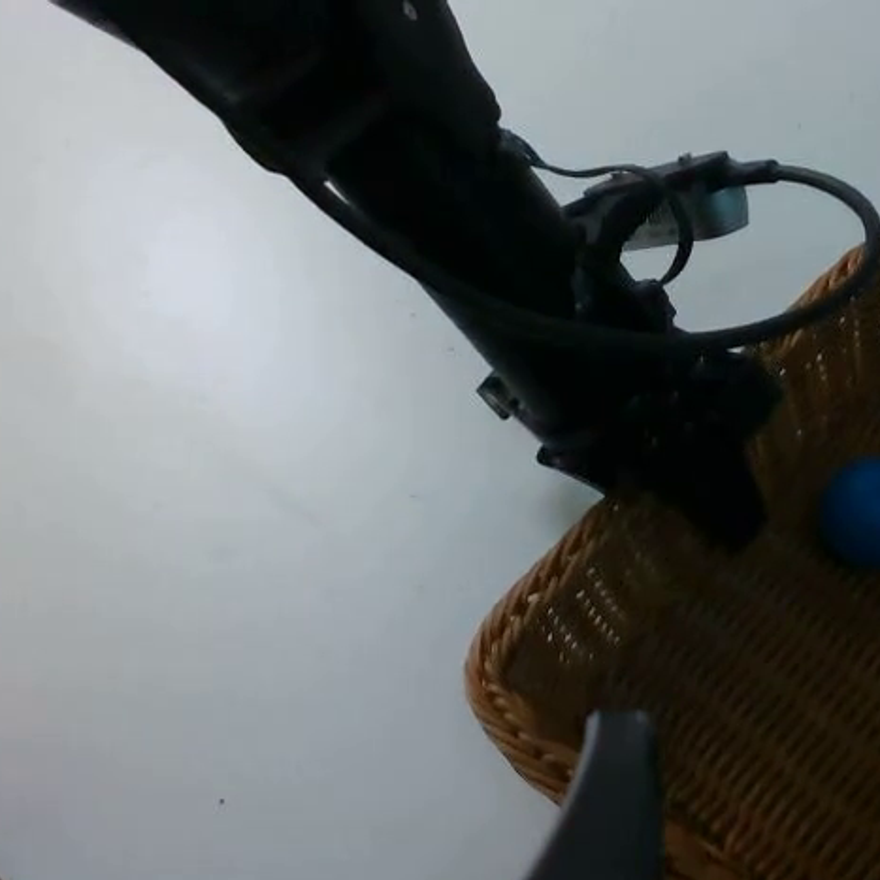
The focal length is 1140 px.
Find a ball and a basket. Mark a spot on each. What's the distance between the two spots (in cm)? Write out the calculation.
Ball: at (871, 513), depth ≈ 45.3 cm
Basket: at (530, 732), depth ≈ 40.1 cm
Offset across the image ≈ 15.2 cm
Depth offset = 45.3 - 40.1 = 5.2 cm
Distance = sqrt(offset across the image^2 + depth offset^2) = sqrt(15.2^2 + 5.2^2) = 16.1 cm
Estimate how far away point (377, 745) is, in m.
0.471
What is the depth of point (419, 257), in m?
0.338
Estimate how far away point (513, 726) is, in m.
0.401
